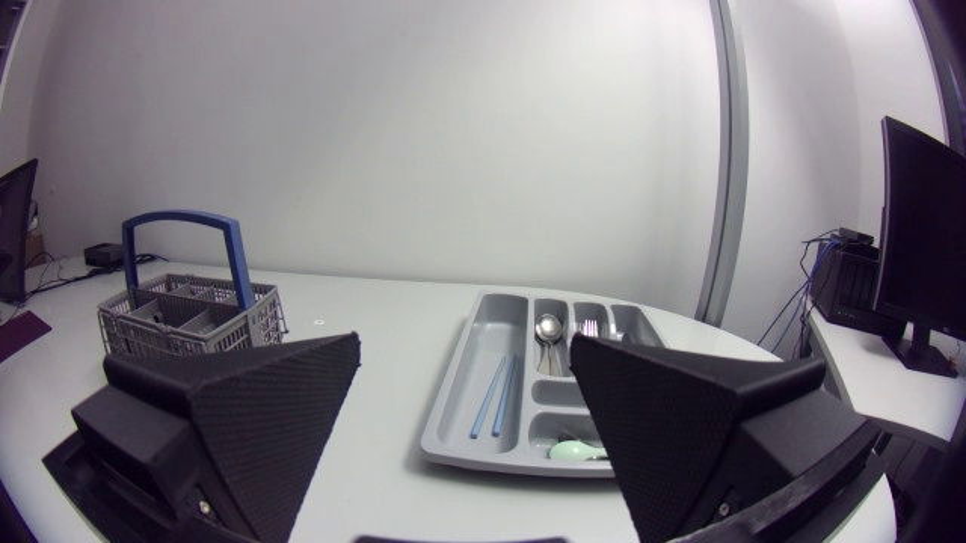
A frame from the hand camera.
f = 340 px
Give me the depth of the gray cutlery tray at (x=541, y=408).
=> 301 millimeters
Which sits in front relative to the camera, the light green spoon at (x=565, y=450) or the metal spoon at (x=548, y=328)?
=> the light green spoon
